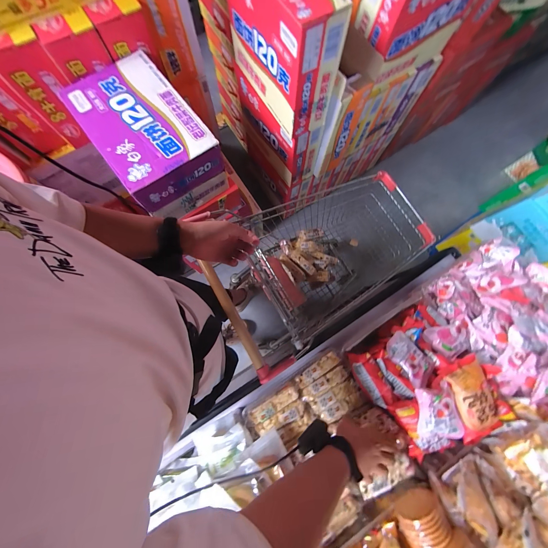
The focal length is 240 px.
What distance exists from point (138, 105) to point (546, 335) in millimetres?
1277

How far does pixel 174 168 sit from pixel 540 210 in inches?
57.62

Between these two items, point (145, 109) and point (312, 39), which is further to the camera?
point (145, 109)

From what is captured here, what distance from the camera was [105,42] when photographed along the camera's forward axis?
0.797 m

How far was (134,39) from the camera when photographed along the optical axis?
2.618 feet

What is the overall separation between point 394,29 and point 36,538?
4.484 ft

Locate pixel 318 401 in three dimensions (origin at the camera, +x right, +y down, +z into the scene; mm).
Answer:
(109, 311, 582)

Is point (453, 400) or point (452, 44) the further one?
point (452, 44)

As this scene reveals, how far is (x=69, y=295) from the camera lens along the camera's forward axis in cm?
21.4

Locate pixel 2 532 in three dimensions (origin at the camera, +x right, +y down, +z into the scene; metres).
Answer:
(-0.137, 0.130, 0.120)

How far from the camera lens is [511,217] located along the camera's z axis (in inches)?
44.14

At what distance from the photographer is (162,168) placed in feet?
2.243

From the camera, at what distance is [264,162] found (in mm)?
1496

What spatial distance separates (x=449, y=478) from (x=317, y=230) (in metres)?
0.896

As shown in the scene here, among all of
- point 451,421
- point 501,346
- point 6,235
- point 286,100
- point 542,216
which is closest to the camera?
point 6,235

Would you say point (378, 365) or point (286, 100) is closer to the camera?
point (378, 365)

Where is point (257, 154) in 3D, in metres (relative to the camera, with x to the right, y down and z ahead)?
(-0.108, -0.772, 1.543)

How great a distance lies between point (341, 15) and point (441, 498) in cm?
114.3

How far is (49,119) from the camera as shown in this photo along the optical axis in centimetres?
87.8

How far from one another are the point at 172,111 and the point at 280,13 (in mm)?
397

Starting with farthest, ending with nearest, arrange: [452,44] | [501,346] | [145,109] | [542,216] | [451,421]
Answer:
[452,44]
[542,216]
[145,109]
[501,346]
[451,421]

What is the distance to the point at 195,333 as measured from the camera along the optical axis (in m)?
0.399

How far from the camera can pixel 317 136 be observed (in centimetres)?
104.8
